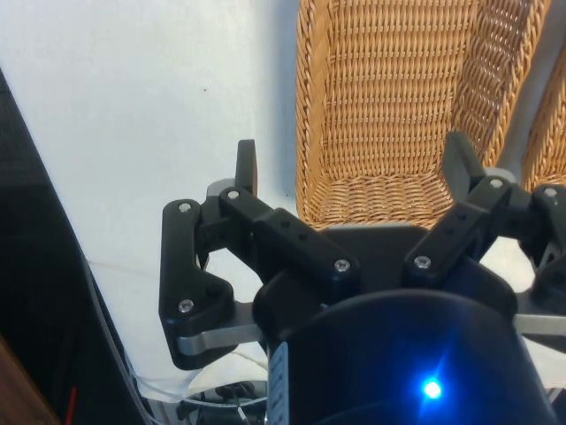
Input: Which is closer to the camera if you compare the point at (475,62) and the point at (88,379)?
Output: The point at (475,62).
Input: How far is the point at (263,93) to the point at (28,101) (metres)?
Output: About 0.23 m.
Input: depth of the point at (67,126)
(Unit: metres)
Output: About 0.55 m.
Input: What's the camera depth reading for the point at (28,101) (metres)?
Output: About 0.53 m.
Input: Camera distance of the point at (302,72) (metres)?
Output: About 0.45 m.
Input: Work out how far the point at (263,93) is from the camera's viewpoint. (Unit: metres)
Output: About 0.54 m.
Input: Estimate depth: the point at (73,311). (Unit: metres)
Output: About 1.28 m.
